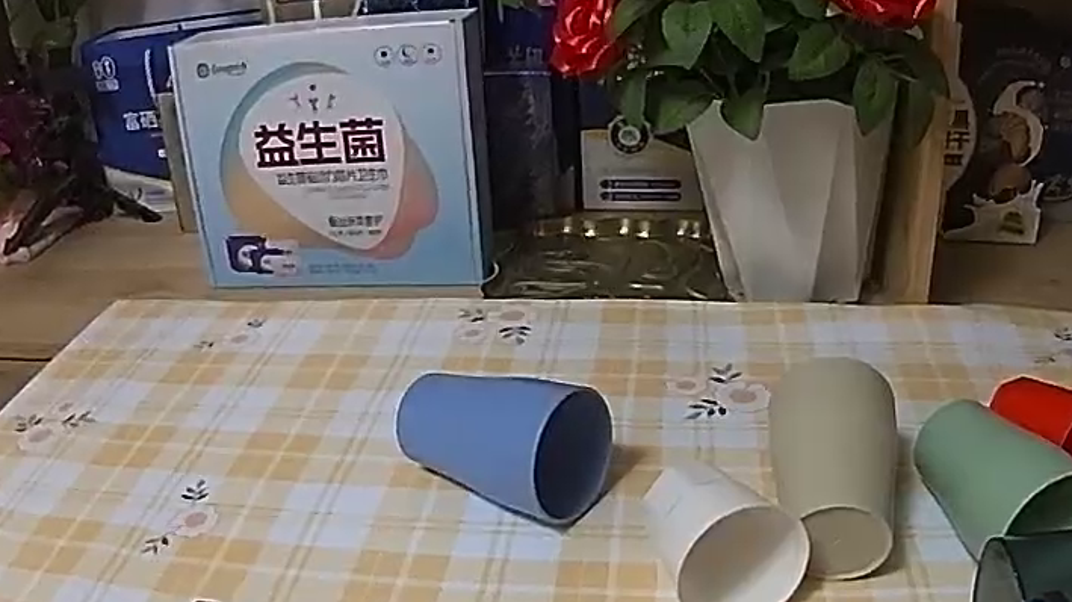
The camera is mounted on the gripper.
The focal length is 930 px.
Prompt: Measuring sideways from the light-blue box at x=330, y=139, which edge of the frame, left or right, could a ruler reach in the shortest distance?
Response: left

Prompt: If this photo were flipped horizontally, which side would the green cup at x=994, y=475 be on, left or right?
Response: left

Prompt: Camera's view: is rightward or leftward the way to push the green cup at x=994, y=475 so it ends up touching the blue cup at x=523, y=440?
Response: leftward

